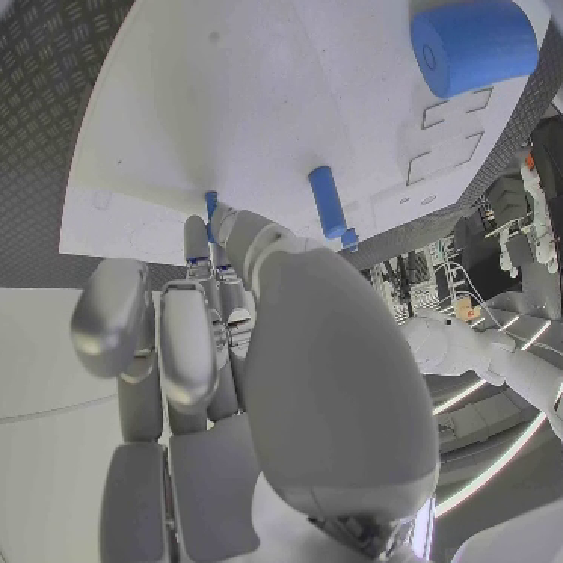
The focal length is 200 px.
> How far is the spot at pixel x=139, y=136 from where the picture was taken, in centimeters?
The depth is 6.9 cm.
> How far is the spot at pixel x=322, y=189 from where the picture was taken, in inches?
The camera is 4.9 in from the spot at pixel x=322, y=189.
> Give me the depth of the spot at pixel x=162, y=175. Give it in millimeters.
I'd estimate 96 mm.
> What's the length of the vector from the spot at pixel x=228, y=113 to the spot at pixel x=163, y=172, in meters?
That's roughly 0.045 m.
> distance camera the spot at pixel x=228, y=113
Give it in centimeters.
Roughly 8.0 cm.
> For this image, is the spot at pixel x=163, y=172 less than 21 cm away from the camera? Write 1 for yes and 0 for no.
1
